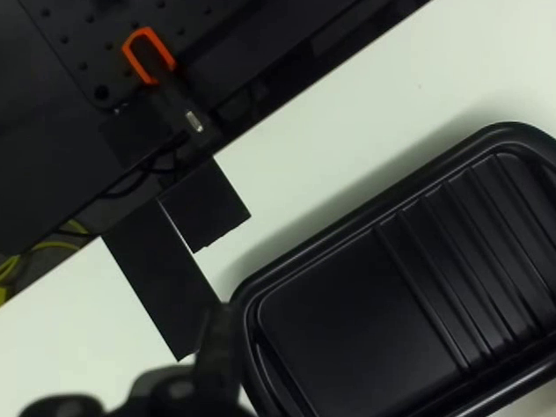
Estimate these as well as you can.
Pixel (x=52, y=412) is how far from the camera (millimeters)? Roughly 105 mm
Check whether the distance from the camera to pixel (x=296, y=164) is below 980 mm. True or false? True
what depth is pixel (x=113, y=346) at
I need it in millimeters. Roughly 475 mm
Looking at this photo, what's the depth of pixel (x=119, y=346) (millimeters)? Roughly 474 mm
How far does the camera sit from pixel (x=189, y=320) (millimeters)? Roughly 467 mm
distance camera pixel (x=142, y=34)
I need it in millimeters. Roughly 501 mm
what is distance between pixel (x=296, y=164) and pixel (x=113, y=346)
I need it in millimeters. Roughly 190 mm
